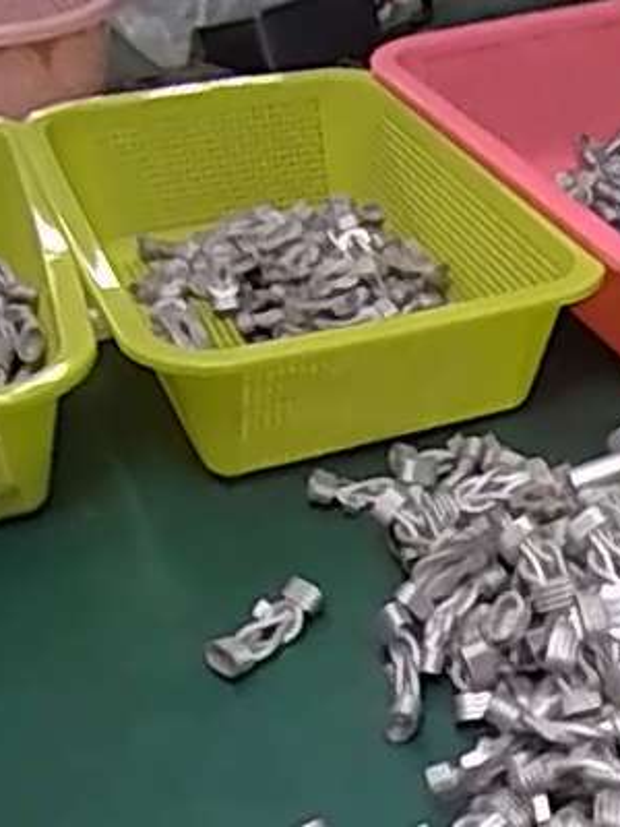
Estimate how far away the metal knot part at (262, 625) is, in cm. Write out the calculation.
Opposite edges: (214, 673), (317, 585)
Real size ≈ 4.6 cm
Apparent size = √((317 − 214)² + (673 − 585)²) = 135 px
Focal length ≈ 1310 px
Distance = focal length × real size / apparent size = 1310 × 4.6 / 135 = 44.6 cm
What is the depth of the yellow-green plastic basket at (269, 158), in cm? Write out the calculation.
Opposite edges: (81, 264), (603, 268)
Real size ≈ 23.5 cm
Apparent size = √((603 − 81)² + (268 − 264)²) = 522 px
Distance = focal length × real size / apparent size = 1310 × 23.5 / 522 = 59.0 cm
